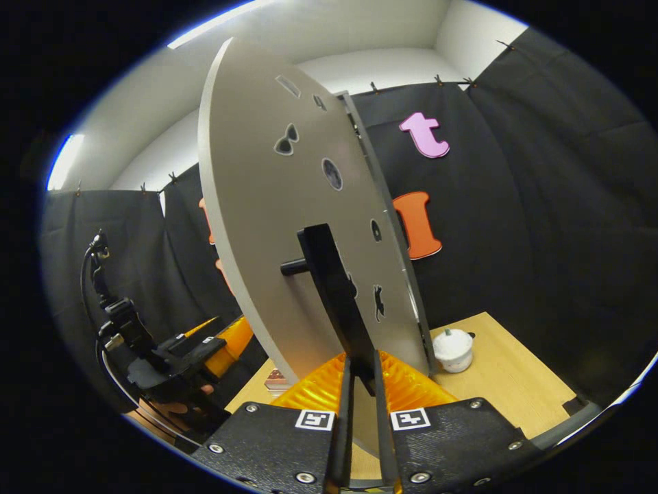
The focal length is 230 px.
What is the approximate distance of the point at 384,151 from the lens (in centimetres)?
71.4

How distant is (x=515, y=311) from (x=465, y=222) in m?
0.539

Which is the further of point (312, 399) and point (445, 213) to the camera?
point (445, 213)

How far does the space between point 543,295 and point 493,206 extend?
52.5cm

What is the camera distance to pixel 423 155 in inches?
26.91

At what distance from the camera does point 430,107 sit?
0.655 meters

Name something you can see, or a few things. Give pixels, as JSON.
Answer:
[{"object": "small white pot", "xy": [454, 348]}, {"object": "cabinet door", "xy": [250, 226]}, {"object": "wooden tabletop", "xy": [510, 377]}]

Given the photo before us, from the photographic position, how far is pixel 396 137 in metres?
0.690

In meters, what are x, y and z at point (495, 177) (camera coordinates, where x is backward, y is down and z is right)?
(-0.624, -0.318, 0.632)

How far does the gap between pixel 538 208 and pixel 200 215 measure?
1234 millimetres

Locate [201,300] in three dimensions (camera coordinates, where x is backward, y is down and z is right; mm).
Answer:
(-674, 209, -467)

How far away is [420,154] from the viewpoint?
0.685 metres

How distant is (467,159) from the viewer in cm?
64.5

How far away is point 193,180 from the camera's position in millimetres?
618

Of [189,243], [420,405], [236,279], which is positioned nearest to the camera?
[420,405]

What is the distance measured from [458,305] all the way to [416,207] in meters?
0.470

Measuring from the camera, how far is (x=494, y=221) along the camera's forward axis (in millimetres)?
647

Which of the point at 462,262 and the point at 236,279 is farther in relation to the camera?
the point at 462,262
